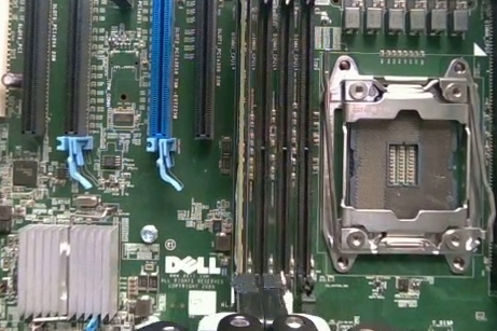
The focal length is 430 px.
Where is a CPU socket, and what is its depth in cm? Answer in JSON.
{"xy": [400, 153], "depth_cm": 20.3}
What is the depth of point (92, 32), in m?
0.209
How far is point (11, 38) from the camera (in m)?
0.207
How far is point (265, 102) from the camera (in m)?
0.205
